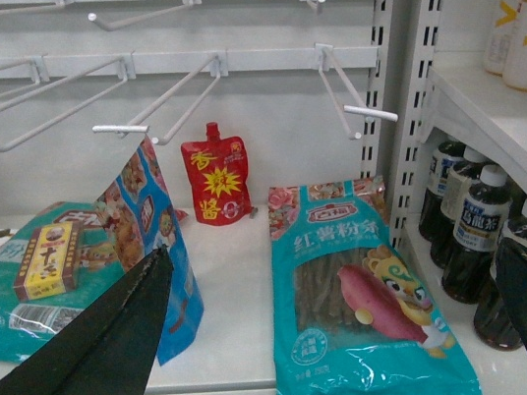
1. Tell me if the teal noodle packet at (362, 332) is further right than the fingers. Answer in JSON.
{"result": true}
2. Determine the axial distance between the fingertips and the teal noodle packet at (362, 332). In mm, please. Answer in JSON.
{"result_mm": 202}
